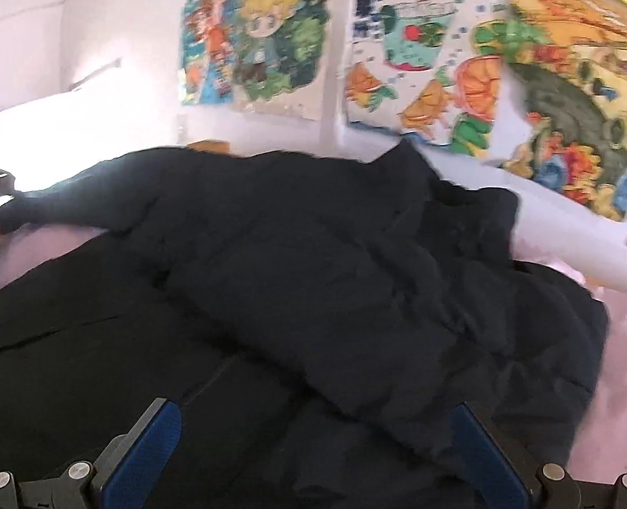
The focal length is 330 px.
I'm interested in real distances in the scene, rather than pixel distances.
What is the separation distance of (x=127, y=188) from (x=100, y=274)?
12.1 cm

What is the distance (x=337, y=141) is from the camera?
2.003ft

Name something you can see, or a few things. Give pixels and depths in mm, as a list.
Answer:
- dark jacket (311, 309): 218 mm

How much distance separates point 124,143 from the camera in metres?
1.165

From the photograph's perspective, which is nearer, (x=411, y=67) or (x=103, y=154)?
(x=411, y=67)

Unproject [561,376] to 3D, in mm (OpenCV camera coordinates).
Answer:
(197, 87, 188)

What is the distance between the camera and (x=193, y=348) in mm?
231

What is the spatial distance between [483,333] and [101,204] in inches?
16.71

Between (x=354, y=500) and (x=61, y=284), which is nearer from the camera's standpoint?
(x=354, y=500)

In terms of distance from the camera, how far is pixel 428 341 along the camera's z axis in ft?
0.670

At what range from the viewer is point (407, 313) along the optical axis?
0.222 metres

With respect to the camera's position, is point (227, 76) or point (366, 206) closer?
point (366, 206)

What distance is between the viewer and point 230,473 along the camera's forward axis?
0.477 ft

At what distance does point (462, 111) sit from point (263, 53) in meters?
0.436

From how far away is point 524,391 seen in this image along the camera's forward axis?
178 millimetres

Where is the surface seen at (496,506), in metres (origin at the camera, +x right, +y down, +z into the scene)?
(0.052, 0.067, 0.059)

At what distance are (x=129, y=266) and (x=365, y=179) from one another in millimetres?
304

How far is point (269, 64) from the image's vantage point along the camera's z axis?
620 millimetres
